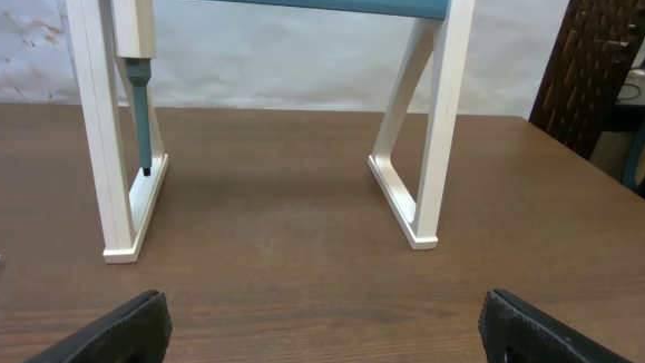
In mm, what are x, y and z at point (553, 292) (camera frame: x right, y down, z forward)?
(221, 106, 346)

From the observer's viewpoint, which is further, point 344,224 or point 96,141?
point 344,224

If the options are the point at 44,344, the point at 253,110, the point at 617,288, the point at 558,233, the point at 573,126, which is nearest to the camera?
the point at 44,344

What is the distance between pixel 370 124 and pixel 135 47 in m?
0.43

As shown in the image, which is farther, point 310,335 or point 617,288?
point 617,288

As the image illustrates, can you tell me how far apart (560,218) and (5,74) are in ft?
2.58

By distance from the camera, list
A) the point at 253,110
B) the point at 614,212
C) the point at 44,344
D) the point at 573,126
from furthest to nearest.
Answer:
1. the point at 573,126
2. the point at 253,110
3. the point at 614,212
4. the point at 44,344

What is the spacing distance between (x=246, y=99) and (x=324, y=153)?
7.27 inches

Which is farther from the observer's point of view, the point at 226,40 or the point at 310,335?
the point at 226,40

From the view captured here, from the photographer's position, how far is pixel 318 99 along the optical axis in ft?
2.08

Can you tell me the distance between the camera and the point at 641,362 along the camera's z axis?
0.29 m

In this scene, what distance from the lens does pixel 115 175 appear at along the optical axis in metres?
0.29

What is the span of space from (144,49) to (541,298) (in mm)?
394

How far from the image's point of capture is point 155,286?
302 millimetres

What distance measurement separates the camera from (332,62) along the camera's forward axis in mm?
608

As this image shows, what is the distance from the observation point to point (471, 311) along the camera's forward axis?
0.32 metres

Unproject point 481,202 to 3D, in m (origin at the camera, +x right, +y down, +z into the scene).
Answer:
(0.203, 0.026, 0.463)

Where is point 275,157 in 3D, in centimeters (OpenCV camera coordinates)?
(-6.3, -3.3, 49.7)

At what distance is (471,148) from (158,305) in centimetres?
57.2

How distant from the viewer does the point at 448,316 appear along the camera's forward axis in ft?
1.01

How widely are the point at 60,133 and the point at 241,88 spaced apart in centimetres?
26.1

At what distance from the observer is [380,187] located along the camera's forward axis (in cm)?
46.4

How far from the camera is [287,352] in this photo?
0.27m
